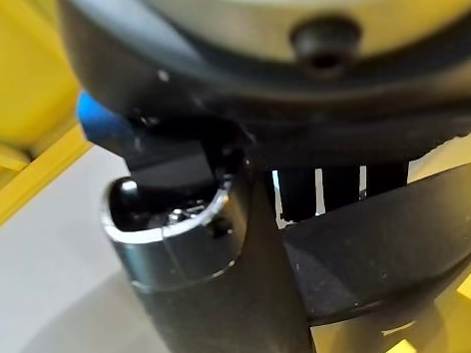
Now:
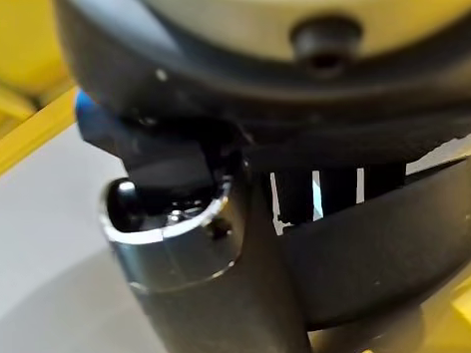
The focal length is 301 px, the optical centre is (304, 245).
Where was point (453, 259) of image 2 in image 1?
on the gripper
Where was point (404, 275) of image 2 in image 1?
moved
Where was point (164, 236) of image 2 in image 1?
on the gripper
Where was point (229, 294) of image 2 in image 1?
on the gripper
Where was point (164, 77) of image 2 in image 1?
on the gripper
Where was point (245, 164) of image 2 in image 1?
on the gripper
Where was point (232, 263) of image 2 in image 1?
on the gripper
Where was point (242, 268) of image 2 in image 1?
on the gripper
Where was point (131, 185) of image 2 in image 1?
on the gripper
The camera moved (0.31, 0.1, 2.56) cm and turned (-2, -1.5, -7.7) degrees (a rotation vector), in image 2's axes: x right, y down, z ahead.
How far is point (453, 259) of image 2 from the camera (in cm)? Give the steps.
In image 1: it moves with the camera, so can't triangulate
Depth ≈ 10.3 cm
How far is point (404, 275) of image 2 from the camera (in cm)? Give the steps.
In image 1: it moved, so can't triangulate
Depth ≈ 9.6 cm
